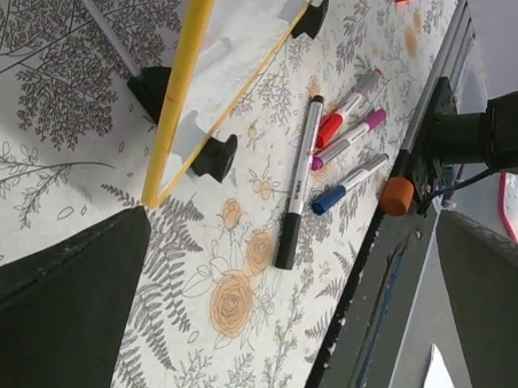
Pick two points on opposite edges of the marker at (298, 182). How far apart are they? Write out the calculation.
Actual size ≈ 13.8 cm
Opposite edges: (282, 268), (316, 95)
Size in the image = √((316 − 282)² + (268 − 95)²) = 176 px
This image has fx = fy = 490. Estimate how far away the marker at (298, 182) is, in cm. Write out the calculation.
Depth = focal length × actual size / size in the image = 490 × 13.8 / 176 = 38.4 cm
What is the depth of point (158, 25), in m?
0.272
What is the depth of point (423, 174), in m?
0.580
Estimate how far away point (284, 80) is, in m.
0.372
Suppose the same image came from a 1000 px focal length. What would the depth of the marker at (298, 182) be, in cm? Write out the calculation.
Depth = focal length × actual size / size in the image = 1000 × 13.8 / 176 = 78.4 cm
